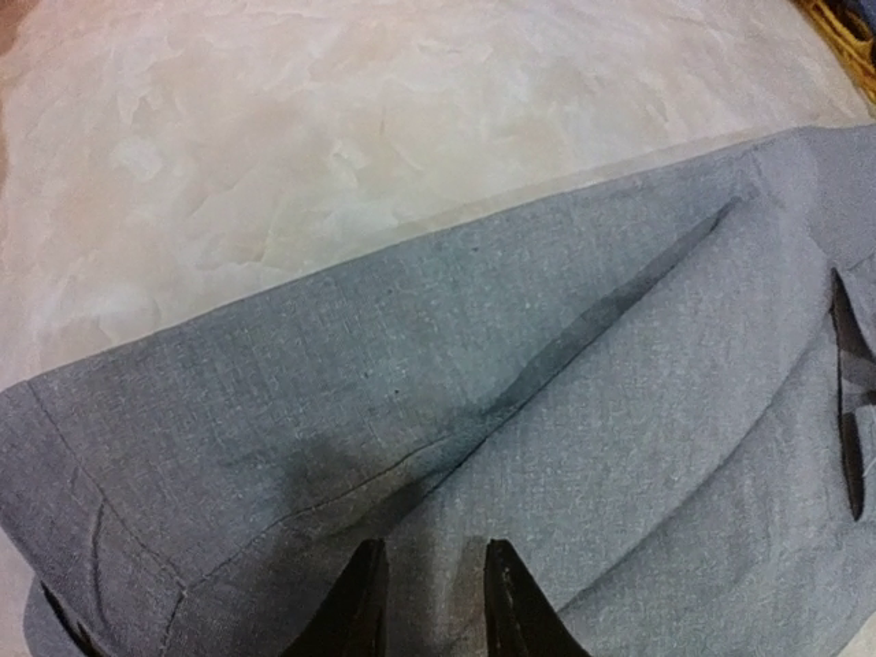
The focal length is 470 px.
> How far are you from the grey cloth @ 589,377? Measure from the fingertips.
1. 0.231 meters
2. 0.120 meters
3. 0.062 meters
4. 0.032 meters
3. 0.062 meters
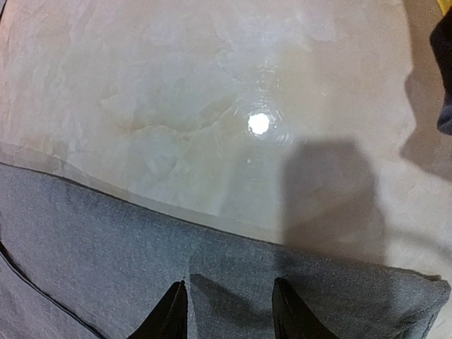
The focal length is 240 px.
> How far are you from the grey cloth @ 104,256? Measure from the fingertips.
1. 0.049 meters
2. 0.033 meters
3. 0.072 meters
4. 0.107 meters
3. 0.072 meters
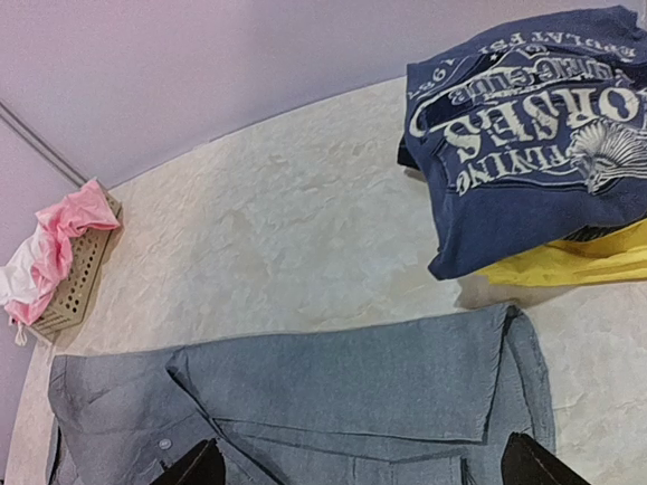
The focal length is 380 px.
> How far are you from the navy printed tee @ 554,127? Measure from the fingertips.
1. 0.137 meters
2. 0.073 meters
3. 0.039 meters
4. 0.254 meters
4. 0.254 meters
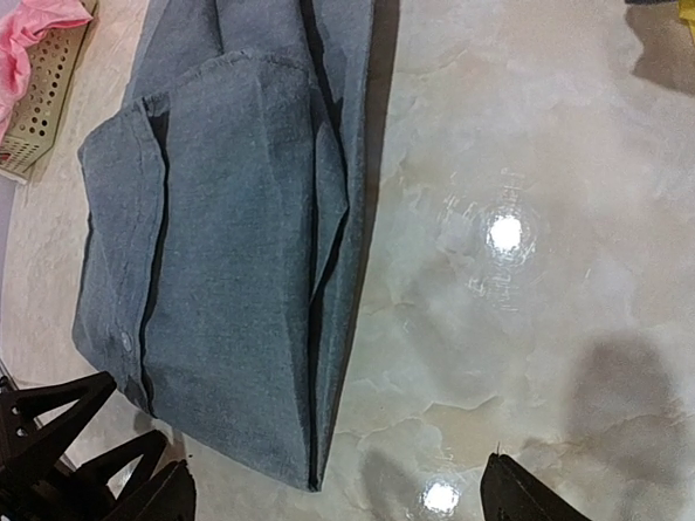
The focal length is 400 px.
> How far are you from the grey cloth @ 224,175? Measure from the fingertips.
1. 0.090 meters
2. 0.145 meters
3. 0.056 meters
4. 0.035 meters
2. 0.145 meters
